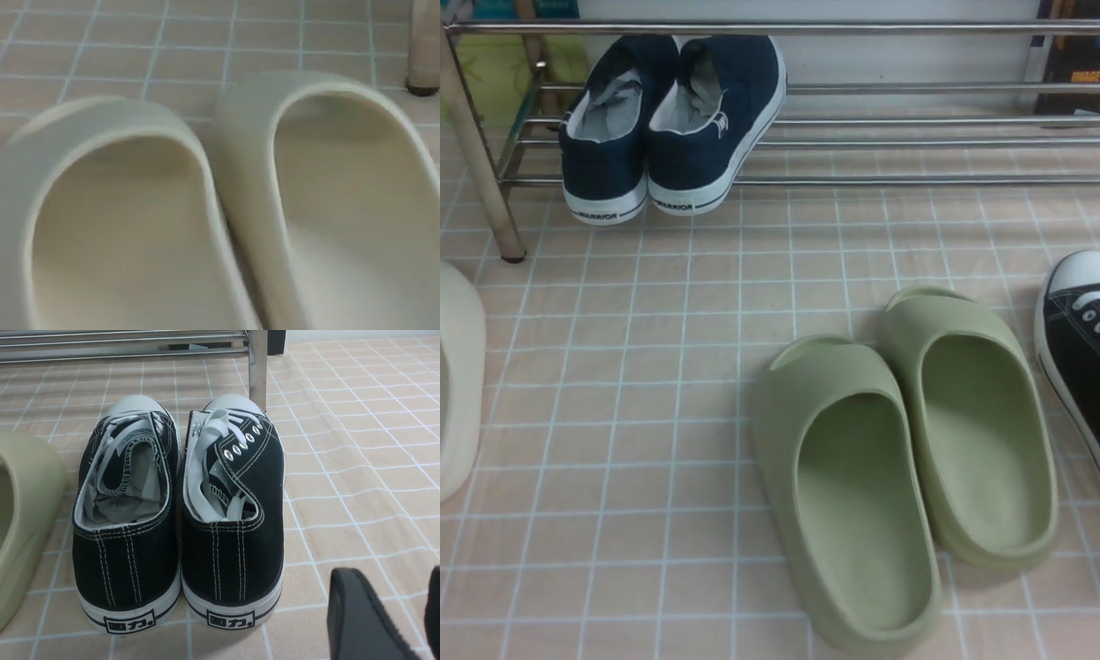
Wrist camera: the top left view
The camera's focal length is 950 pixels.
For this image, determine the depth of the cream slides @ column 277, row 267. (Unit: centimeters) Roughly 41.9 centimeters from the viewpoint.
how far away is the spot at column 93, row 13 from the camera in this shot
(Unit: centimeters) It's roughly 68.9 centimeters from the lens.
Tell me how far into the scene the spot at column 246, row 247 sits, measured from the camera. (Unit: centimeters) I'd estimate 44.2 centimeters.
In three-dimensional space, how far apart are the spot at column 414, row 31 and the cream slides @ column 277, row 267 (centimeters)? It's about 21.9 centimeters.
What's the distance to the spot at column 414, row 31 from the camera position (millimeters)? Roughly 571 millimeters.
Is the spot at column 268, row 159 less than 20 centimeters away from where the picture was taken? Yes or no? No
